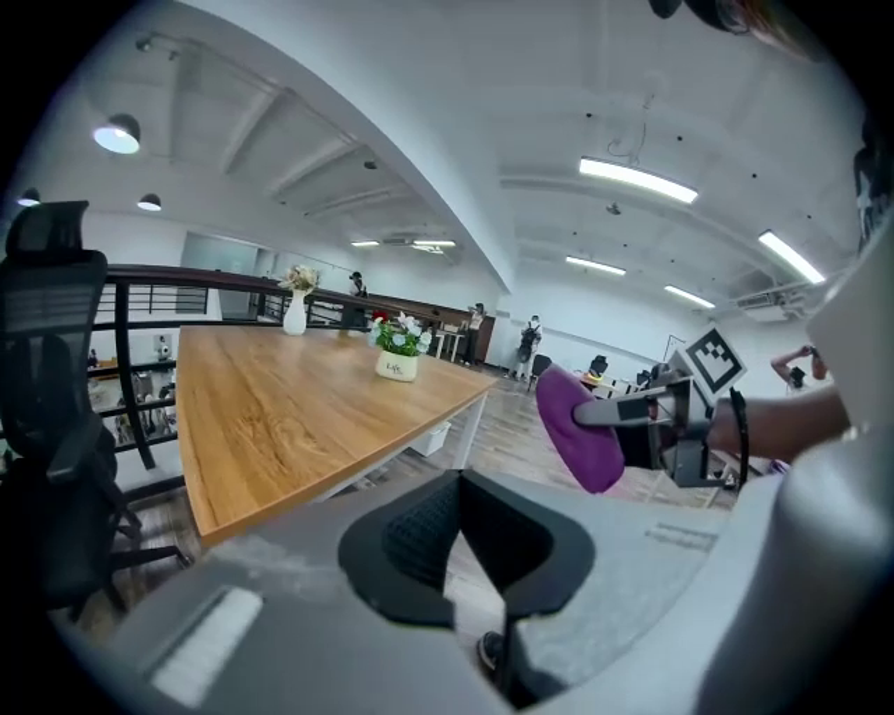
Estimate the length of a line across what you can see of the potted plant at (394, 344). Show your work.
Actual span ≈ 15.4 cm
Edge pixels: (369, 335), (417, 354)
Span in the image = sqrt((417 - 369)^2 + (354 - 335)^2) = 52 px
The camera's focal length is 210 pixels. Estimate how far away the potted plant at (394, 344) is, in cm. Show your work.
Distance from the camera = focal length * actual span / span in the image = 210 * 15.4 / 52 = 62.2 cm
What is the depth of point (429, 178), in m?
1.51
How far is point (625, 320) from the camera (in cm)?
426.4
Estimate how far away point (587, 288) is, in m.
4.50
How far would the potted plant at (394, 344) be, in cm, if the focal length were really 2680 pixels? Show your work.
Distance from the camera = focal length * actual span / span in the image = 2680 * 15.4 / 52 = 793.7 cm
